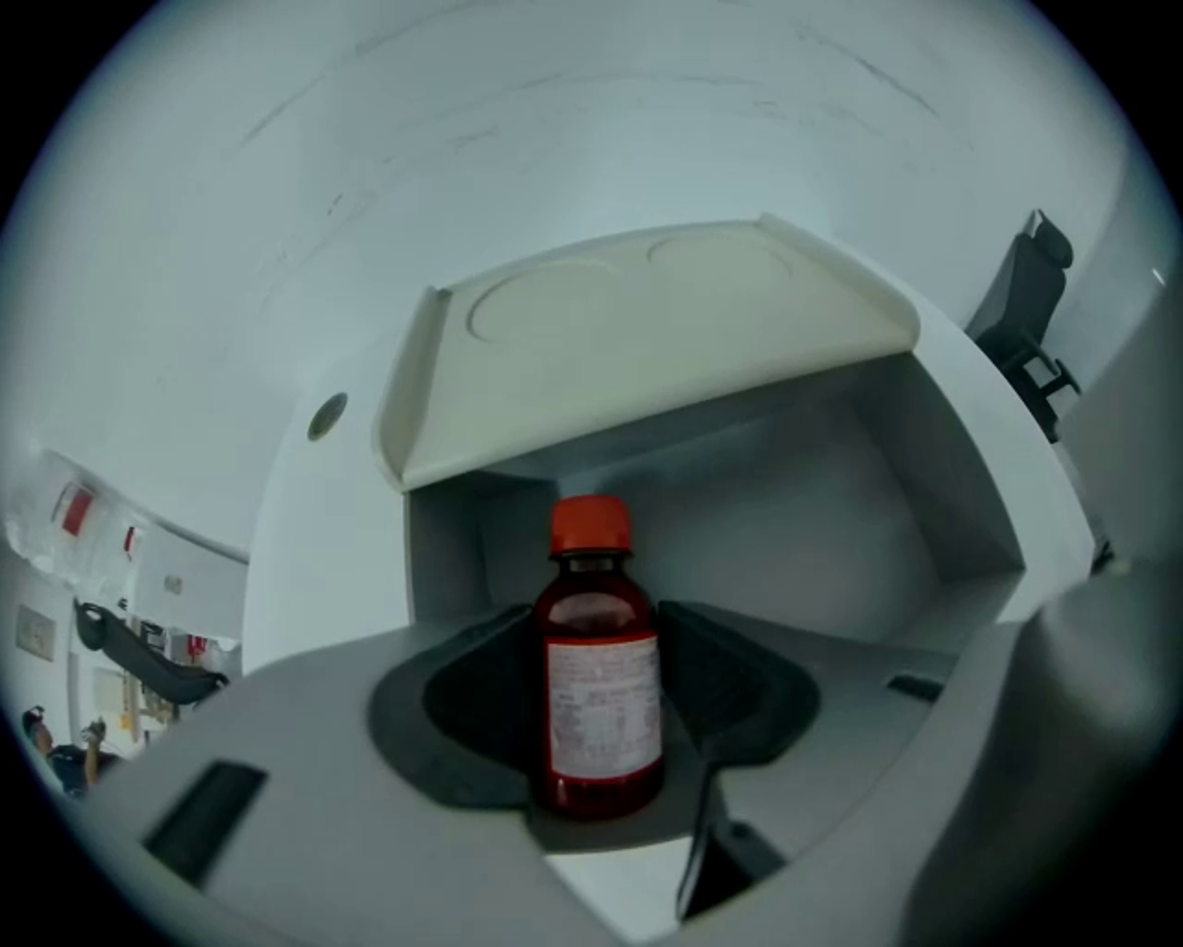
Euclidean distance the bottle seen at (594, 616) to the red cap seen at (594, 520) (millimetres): 32
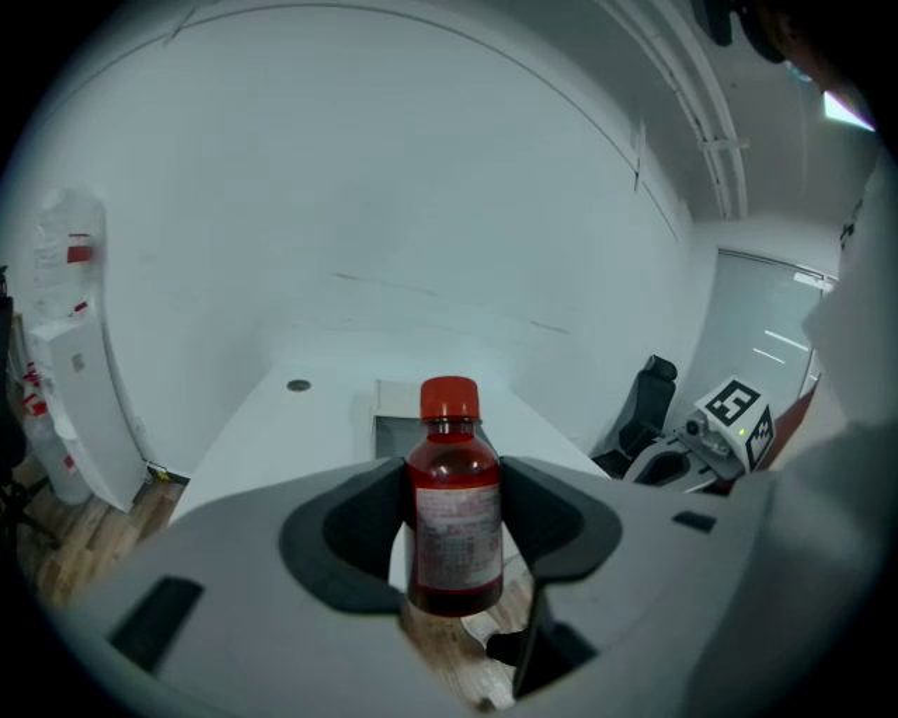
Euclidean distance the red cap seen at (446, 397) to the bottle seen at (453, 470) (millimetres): 32
